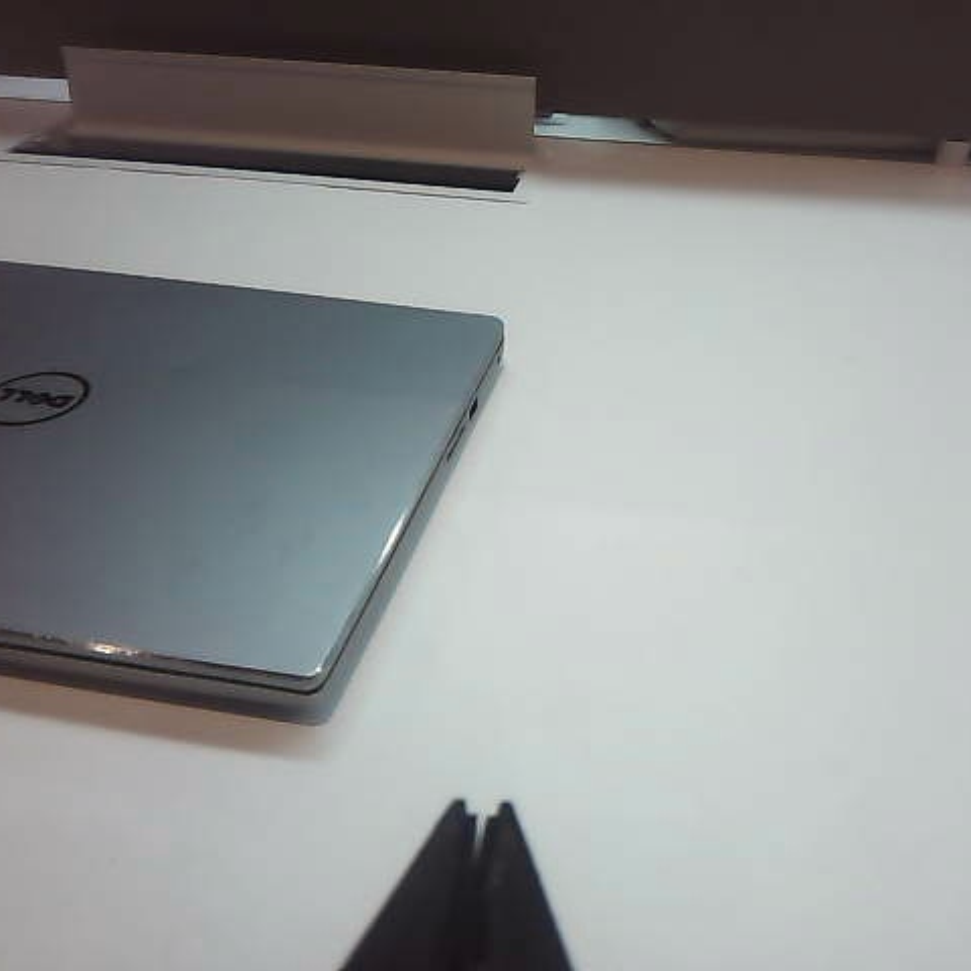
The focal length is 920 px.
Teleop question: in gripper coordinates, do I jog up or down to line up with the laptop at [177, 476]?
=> down
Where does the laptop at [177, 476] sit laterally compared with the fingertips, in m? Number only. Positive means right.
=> -0.133
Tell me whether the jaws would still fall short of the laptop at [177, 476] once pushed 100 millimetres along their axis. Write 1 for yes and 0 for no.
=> 1
